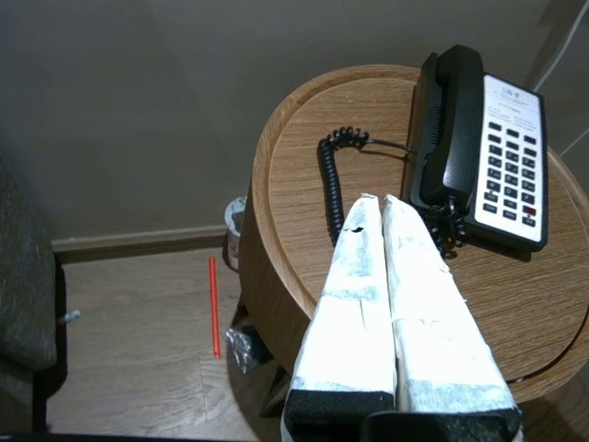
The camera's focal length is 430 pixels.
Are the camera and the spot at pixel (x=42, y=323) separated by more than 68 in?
no
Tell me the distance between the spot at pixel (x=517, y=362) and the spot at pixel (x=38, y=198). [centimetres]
78.1 cm
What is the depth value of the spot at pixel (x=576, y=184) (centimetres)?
49.9 cm
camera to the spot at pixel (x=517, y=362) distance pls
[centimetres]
37.1 cm
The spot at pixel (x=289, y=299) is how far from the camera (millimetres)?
361 mm
